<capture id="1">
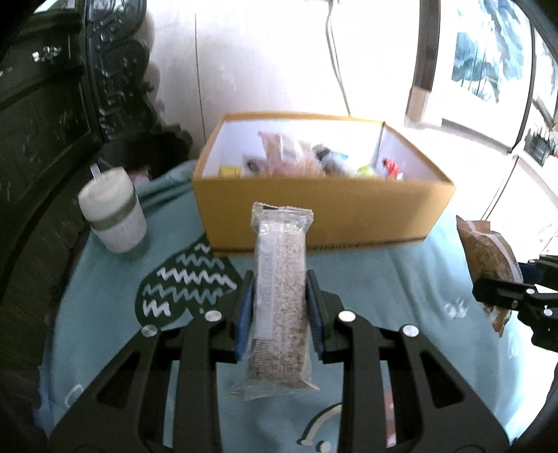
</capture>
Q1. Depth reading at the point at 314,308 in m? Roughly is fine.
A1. 0.09 metres

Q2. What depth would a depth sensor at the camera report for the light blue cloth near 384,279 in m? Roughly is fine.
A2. 0.25 metres

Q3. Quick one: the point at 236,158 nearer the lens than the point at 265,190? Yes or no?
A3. no

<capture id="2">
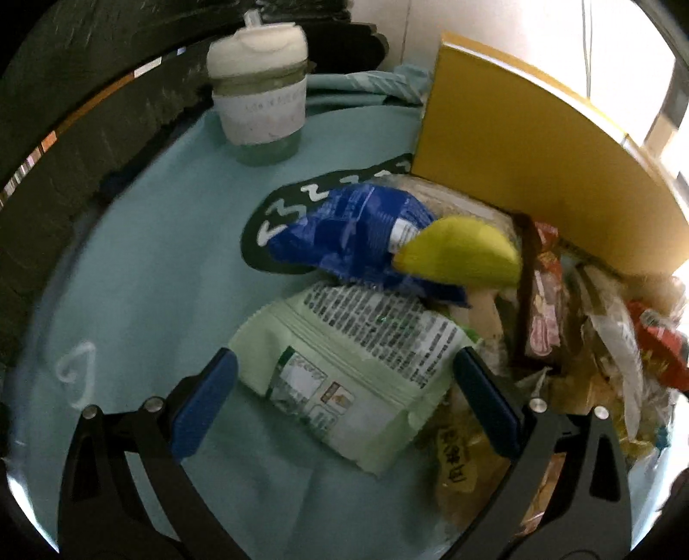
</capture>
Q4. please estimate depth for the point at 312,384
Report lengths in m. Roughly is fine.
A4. 0.11 metres

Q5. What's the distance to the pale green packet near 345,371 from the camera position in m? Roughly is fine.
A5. 0.11 metres

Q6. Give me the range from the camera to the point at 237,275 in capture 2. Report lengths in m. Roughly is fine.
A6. 0.16 metres

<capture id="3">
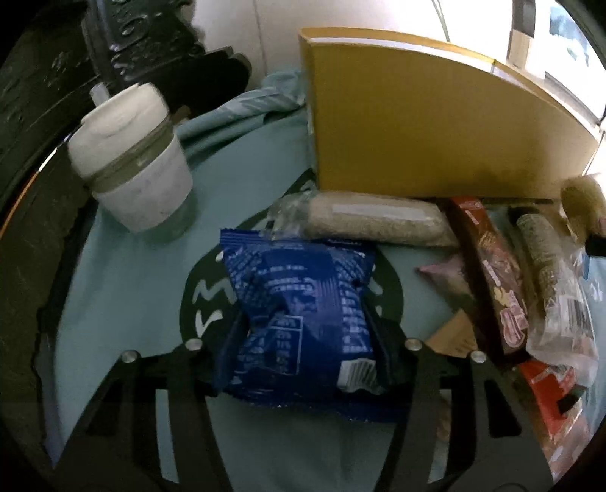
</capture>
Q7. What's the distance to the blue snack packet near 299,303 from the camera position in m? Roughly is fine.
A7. 0.09 metres

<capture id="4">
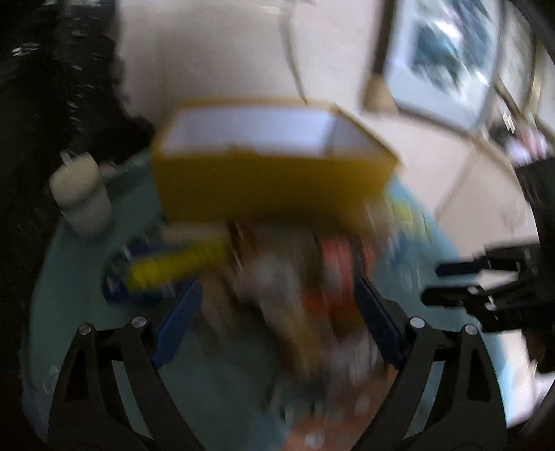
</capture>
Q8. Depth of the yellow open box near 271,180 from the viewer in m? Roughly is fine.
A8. 0.24 metres

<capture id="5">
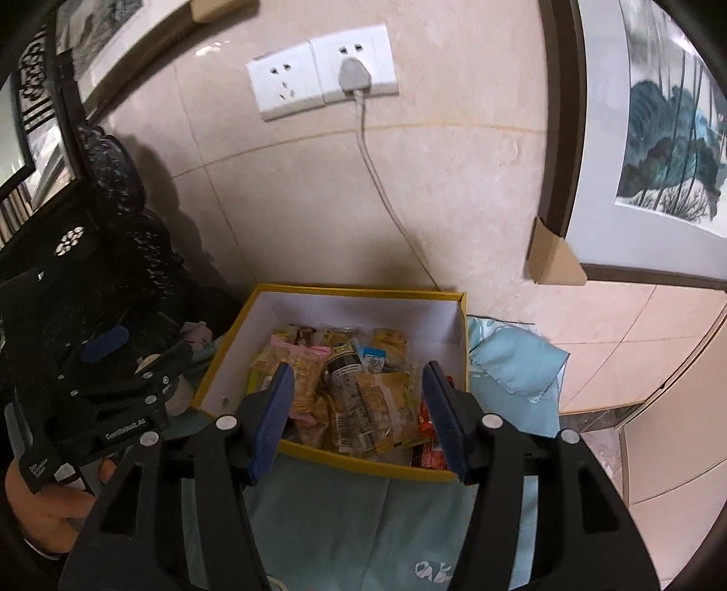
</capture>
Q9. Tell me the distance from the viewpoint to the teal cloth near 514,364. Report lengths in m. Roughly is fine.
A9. 0.38 metres

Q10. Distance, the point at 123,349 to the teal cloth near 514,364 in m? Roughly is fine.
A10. 0.70 metres

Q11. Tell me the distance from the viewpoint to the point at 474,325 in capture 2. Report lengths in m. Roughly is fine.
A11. 0.12 metres

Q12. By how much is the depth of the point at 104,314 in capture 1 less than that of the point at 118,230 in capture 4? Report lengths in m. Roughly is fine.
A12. 0.07 metres

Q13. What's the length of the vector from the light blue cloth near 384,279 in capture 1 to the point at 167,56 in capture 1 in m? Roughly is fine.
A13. 0.54 metres

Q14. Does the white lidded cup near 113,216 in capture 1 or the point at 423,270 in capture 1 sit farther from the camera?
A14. the point at 423,270 in capture 1

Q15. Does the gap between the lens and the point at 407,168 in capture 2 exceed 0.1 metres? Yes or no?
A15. yes

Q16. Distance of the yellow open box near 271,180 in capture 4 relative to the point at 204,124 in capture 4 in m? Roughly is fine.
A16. 0.24 metres

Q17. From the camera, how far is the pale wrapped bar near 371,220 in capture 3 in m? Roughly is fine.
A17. 0.14 metres

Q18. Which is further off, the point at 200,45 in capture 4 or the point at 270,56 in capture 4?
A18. the point at 270,56 in capture 4

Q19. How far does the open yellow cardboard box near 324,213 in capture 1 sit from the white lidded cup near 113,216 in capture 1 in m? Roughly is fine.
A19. 0.25 metres

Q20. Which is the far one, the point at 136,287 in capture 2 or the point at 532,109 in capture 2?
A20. the point at 136,287 in capture 2

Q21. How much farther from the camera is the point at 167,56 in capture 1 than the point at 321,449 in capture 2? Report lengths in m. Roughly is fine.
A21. 0.17 metres

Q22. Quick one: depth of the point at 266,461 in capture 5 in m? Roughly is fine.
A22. 0.07 metres

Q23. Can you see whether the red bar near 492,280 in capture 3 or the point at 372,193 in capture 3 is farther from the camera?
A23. the point at 372,193 in capture 3

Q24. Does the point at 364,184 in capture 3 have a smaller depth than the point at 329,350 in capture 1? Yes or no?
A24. no

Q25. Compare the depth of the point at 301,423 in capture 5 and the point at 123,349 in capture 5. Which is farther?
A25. the point at 123,349 in capture 5

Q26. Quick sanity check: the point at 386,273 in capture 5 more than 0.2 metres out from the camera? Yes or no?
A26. yes

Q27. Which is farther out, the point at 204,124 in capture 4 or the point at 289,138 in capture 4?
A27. the point at 289,138 in capture 4

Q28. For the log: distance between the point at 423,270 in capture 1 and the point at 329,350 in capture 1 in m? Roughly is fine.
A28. 0.28 metres

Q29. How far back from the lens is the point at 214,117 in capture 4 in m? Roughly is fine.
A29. 0.38 metres

